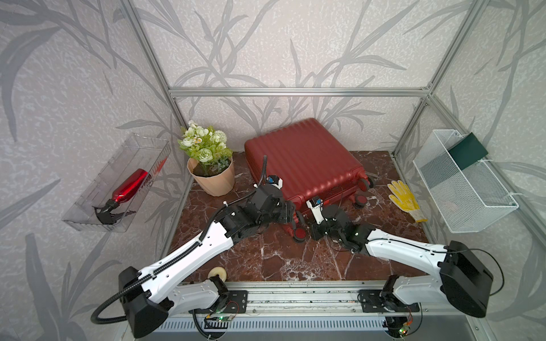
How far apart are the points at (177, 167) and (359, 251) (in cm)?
94.5
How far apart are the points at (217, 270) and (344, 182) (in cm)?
59.8
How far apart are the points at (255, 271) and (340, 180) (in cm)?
48.9
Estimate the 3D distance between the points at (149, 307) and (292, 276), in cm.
53.7
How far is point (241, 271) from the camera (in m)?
0.822
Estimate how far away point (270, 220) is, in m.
0.589
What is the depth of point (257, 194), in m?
0.531
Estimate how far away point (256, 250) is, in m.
0.873
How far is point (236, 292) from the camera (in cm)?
76.9
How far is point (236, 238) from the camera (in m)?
0.487
